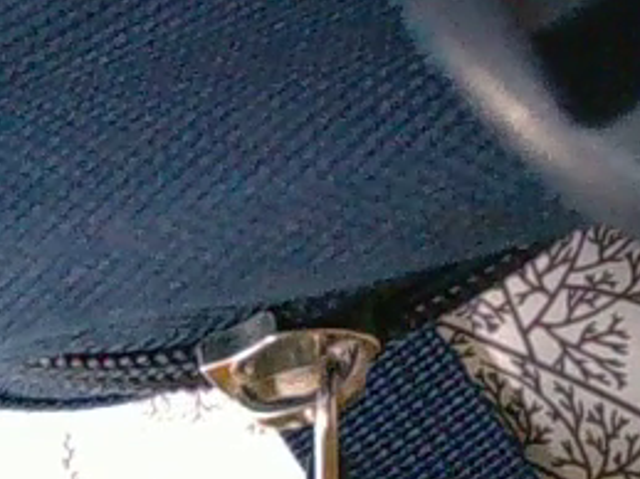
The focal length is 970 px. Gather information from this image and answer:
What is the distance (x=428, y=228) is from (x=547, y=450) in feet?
0.180

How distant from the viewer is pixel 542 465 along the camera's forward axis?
0.116 meters

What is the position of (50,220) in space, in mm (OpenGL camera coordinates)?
(-19, 1, -70)

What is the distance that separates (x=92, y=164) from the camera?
69mm

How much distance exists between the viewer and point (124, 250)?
0.070 meters

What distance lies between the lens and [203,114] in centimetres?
6.8

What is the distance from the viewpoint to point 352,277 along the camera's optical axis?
0.075m

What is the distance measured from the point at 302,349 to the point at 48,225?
0.027 meters

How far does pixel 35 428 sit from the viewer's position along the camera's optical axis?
0.468 ft

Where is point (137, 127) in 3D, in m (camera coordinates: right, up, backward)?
(-0.013, 0.008, -0.068)

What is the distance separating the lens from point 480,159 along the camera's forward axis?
0.221 ft

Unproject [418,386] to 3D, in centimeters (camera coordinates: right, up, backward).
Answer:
(1.2, -1.8, -11.8)

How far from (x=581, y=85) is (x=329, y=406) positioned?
44 millimetres

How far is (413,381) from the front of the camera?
11.8 centimetres

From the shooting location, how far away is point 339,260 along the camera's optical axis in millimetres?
72
